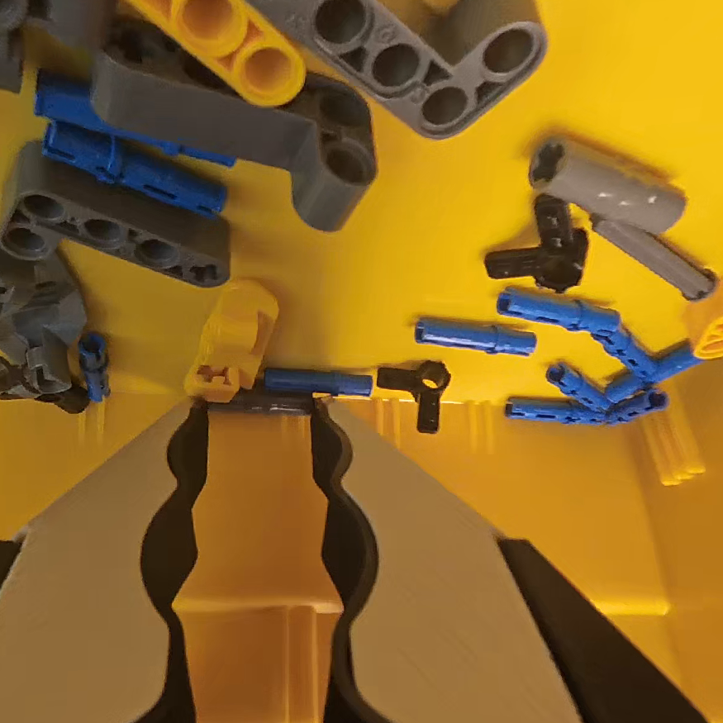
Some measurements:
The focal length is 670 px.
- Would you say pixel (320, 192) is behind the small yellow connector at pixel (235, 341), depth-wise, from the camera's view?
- no
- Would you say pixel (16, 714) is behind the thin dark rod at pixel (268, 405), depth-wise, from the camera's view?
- no
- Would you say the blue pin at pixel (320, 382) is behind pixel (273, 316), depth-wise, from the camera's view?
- yes
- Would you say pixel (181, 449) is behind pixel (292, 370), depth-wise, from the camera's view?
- no
